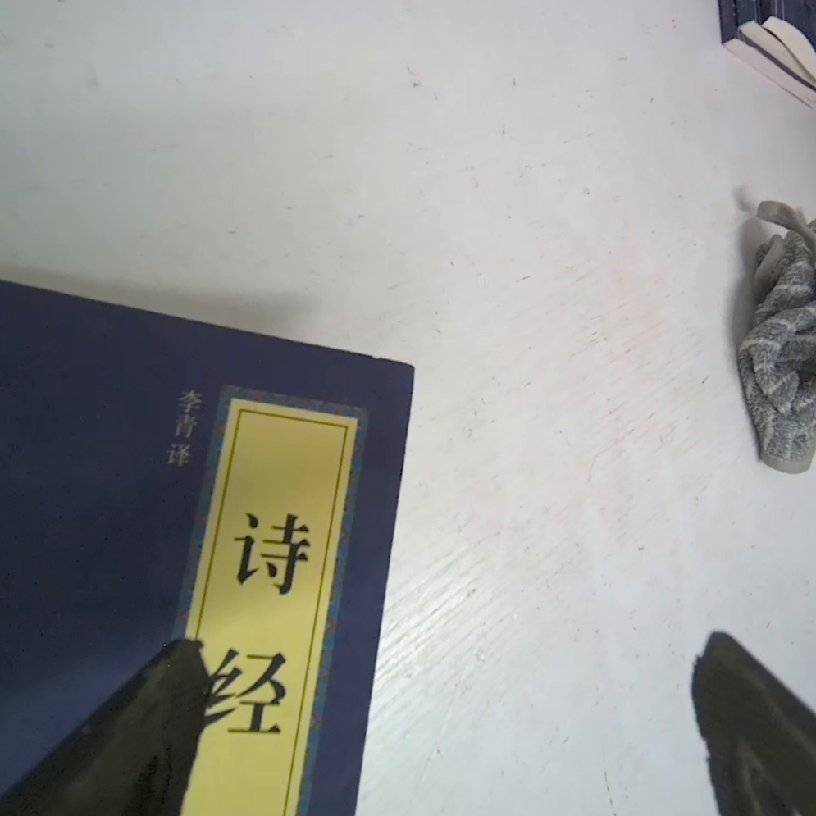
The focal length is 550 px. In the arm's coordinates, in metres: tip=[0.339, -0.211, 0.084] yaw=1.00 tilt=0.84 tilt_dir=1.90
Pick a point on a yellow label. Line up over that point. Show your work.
Yellow label: pixel (280, 486)
Where the gripper would land: (344, 599)
Gap right in the image: about -0.015 m
Gap up in the image: about 0.025 m
Image right, in the arm's axes = (cos(yaw), sin(yaw)) = (cos(1.00), sin(1.00)) = (0.540, 0.841)
Image up, in the arm's axes = (-sin(yaw), cos(yaw)) = (-0.841, 0.540)
Move = gap right * image right + gap up * image up = -0.015 * (0.540, 0.841) + 0.025 * (-0.841, 0.540) = (-0.029, 0.001) m
Goal = tip + move = (0.339, -0.211) + (-0.029, 0.001) = (0.310, -0.210) m
Length of the move = sqrt((-0.029)^2 + 0.001^2) = 0.029 m
Lined up before moving (within 0.02 m)? 0.029 >= 0.02, so no
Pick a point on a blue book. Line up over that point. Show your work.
Blue book: pixel (2, 483)
Where the gripper would land: (344, 599)
Gap right in the image: about -0.069 m
Gap up in the image: about 0.027 m
Image right, in the arm's axes = (cos(yaw), sin(yaw)) = (cos(1.00), sin(1.00)) = (0.540, 0.841)
Image up, in the arm's axes = (-sin(yaw), cos(yaw)) = (-0.841, 0.540)
Move = gap right * image right + gap up * image up = -0.069 * (0.540, 0.841) + 0.027 * (-0.841, 0.540) = (-0.060, -0.043) m
Goal = tip + move = (0.339, -0.211) + (-0.060, -0.043) = (0.279, -0.254) m
Length of the move = sqrt((-0.060)^2 + (-0.043)^2) = 0.074 m
Lined up before moving (within 0.02 m)? 0.074 >= 0.02, so no
